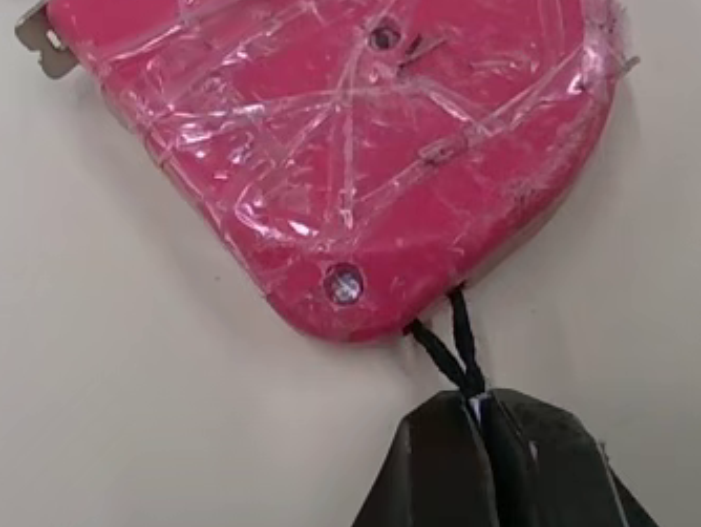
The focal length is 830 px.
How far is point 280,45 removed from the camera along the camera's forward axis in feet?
0.34

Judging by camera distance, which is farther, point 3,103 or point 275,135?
point 3,103

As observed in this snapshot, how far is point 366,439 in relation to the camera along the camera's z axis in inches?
4.19

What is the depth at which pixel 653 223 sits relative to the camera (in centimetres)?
11.1

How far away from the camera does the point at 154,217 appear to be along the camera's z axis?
0.12 metres

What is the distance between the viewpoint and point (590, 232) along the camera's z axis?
0.11 m

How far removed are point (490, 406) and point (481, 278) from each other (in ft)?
0.08

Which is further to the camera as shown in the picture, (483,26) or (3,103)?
(3,103)

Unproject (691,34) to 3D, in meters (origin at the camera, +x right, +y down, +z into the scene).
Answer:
(0.048, -0.032, 0.116)

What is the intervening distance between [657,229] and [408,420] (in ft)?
0.15

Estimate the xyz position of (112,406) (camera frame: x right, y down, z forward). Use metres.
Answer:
(-0.031, 0.019, 0.110)

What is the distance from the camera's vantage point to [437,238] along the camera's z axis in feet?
0.32

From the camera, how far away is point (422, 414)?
90 mm

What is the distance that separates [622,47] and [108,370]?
0.08 m

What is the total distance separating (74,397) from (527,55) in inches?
2.87

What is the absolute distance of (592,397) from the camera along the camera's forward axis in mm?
106

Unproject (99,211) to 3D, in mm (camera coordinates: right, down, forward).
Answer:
(-34, -7, 118)

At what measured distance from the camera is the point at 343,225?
0.10 m

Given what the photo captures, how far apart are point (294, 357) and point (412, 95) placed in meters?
0.04

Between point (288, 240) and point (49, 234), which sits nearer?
point (288, 240)

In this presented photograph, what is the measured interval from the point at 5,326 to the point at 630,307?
85 millimetres
